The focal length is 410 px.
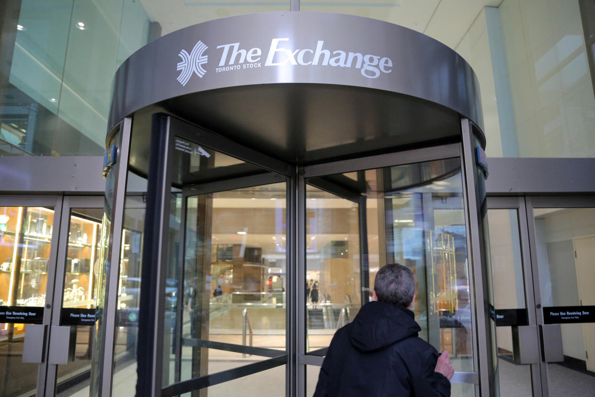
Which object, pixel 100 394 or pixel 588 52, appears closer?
pixel 100 394

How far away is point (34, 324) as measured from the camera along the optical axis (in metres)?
4.00

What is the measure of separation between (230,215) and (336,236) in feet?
3.09

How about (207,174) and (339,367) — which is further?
(207,174)

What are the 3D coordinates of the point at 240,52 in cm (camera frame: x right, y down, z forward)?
(-26, -66, 189)

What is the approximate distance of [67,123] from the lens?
17.2 ft

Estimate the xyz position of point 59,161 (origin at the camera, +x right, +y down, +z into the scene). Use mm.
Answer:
(-2316, -361, 4012)

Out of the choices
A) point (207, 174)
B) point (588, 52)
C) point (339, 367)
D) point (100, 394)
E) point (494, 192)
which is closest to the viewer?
point (339, 367)

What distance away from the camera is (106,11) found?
597 centimetres

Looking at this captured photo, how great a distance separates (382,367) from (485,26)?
633 cm

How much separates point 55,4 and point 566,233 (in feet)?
23.2

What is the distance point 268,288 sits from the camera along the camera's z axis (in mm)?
3412

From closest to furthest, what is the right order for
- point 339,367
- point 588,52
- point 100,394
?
point 339,367
point 100,394
point 588,52

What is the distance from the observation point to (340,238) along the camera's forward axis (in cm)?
360

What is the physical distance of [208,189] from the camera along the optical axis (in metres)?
3.04

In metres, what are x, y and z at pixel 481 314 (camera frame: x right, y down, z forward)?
(0.91, 0.57, 2.05)

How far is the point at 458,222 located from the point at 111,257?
213cm

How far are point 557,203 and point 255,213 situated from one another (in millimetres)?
3133

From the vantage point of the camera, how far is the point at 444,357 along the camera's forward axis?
154 cm

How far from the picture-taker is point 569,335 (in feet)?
14.8

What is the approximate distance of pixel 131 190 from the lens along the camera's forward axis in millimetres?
2189

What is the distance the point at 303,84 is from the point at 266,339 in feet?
7.42

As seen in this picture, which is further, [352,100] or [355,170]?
[355,170]
